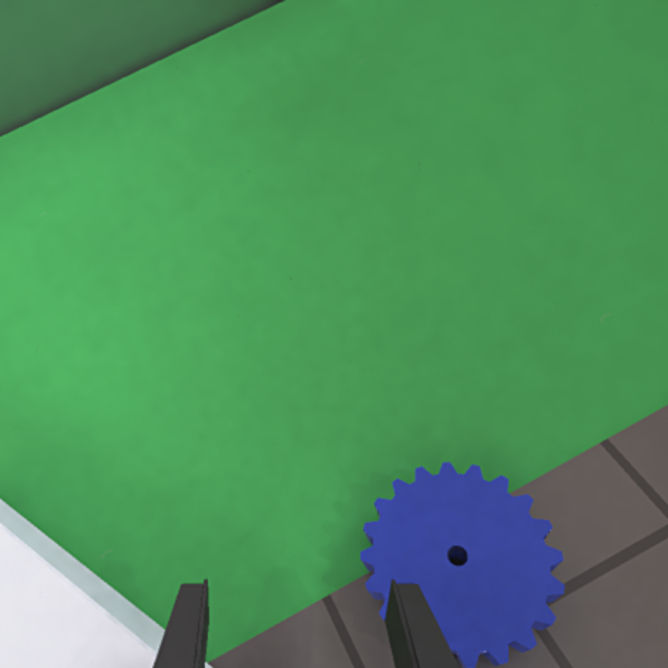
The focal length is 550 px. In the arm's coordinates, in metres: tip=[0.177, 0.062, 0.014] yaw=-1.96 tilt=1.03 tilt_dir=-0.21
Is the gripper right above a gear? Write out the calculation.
Gear: pixel (492, 549)
Where the gripper would land if lowered straight down: (332, 618)
Gap right in the image ≈ 0.046 m
Gap up in the image ≈ 0.014 m
Image right, in the arm's axes = (cos(yaw), sin(yaw)) = (cos(-1.96), sin(-1.96)) = (-0.379, -0.925)
Image up, in the arm's axes = (-sin(yaw), cos(yaw)) = (0.925, -0.379)
Move = gap right × image right + gap up × image up = 0.046 × (-0.379, -0.925) + 0.014 × (0.925, -0.379) = (-0.004, -0.048) m
Goal = tip + move = (0.177, 0.062) + (-0.004, -0.048) = (0.173, 0.014) m
Length of the move = √((-0.004)² + (-0.048)²) = 0.048 m
Lined up (within 0.02 m)? 0.048 ≥ 0.02, so no
